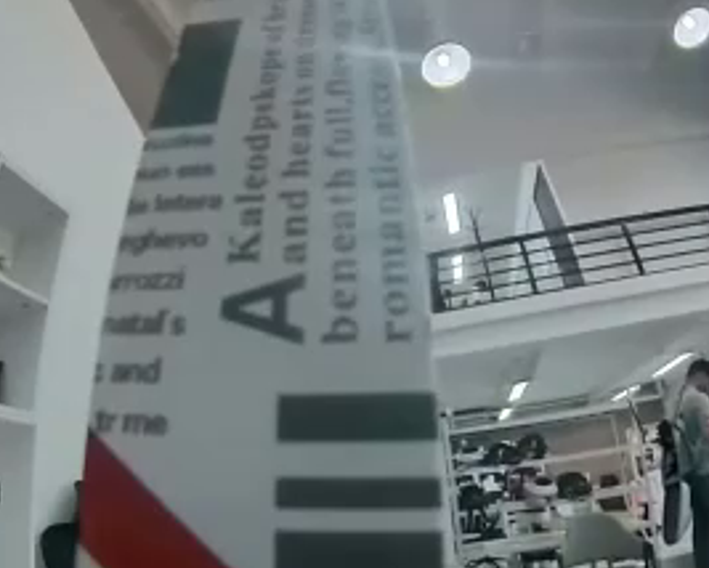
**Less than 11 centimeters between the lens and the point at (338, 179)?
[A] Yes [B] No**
A

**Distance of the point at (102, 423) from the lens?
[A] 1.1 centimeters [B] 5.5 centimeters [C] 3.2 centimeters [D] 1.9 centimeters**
B

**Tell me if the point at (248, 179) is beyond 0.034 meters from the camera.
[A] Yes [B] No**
A

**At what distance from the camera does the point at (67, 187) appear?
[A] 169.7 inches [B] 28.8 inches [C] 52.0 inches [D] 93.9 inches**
C

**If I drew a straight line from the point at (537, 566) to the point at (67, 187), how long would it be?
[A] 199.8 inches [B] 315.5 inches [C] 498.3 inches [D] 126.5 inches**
A

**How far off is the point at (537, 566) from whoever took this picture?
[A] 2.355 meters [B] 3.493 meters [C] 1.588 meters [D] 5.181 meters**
B

